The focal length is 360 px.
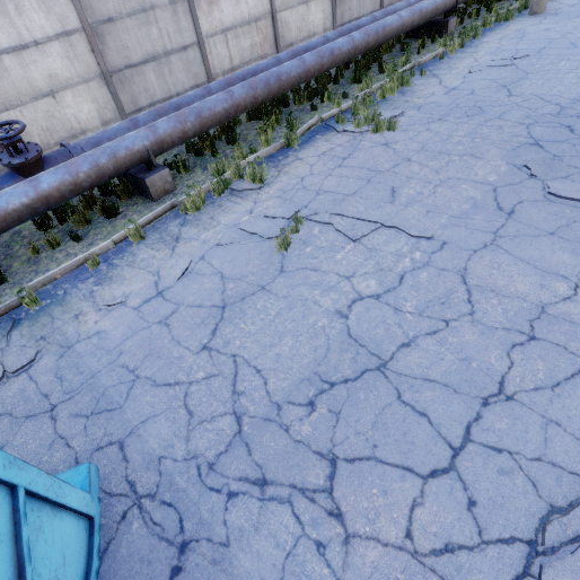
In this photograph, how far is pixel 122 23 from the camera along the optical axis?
8.26m

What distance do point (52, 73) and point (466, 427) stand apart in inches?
392

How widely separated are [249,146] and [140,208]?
2.85 metres

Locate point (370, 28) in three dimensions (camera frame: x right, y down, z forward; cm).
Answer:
(221, -728, 1037)

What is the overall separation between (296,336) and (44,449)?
296 centimetres

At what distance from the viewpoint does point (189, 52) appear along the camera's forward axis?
967 cm

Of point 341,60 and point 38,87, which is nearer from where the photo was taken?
point 38,87

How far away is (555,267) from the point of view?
4579 millimetres

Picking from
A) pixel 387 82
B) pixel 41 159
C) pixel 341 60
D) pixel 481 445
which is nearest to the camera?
pixel 481 445

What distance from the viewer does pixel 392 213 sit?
5809 millimetres

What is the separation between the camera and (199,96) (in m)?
8.25

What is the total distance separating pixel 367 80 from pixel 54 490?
11394 millimetres

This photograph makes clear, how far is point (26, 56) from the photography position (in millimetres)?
7174

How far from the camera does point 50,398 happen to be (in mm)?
4059

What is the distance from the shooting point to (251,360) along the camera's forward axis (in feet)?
13.5

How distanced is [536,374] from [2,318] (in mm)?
6971

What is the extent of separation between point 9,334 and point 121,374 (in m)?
2.22

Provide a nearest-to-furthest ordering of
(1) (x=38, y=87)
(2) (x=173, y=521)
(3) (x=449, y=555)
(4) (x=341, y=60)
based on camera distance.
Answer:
(3) (x=449, y=555)
(2) (x=173, y=521)
(1) (x=38, y=87)
(4) (x=341, y=60)

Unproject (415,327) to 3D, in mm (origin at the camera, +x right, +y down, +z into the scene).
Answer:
(1403, 433, 4180)

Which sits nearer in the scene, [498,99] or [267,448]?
[267,448]

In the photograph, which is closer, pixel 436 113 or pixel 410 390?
pixel 410 390

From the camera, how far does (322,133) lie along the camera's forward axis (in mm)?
8674

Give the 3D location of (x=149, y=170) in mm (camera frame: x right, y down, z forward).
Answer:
(-2901, -2434, 7255)
